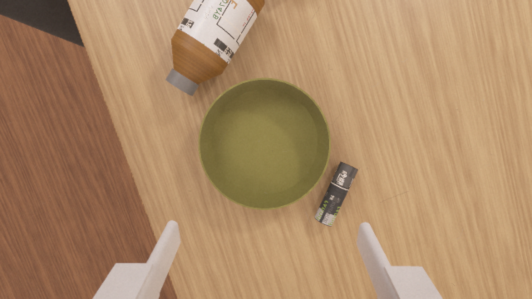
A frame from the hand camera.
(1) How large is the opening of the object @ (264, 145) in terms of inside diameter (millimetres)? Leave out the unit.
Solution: 129
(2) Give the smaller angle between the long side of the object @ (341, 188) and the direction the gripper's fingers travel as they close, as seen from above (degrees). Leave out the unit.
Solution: 67
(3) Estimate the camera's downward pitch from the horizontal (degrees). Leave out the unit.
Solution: 84
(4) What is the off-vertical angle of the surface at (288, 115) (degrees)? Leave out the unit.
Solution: 90
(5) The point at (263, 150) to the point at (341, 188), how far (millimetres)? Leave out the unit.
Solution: 95
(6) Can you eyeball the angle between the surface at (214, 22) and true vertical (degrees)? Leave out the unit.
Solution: 76
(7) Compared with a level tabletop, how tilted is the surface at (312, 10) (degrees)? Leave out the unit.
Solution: 0
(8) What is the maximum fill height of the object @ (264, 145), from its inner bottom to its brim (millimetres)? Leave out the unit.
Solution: 35
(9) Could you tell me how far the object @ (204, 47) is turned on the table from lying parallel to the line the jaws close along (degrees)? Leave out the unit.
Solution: 57
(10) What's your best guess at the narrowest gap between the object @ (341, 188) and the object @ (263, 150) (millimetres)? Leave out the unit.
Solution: 20
